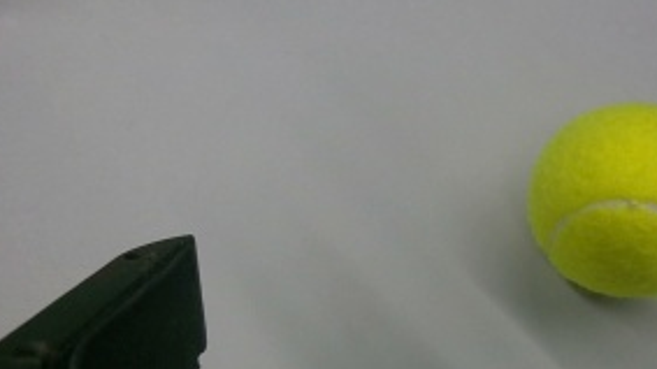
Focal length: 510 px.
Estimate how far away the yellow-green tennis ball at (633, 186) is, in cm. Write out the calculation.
True size ≈ 5.9 cm
Edge pixels: (633, 105), (633, 295)
Size in the image = 295 − 105 = 190 px
Depth = focal length × true size / size in the image = 510 × 5.9 / 190 = 15.8 cm
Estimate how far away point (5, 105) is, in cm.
22.8
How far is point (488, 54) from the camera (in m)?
0.245
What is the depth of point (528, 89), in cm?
23.7
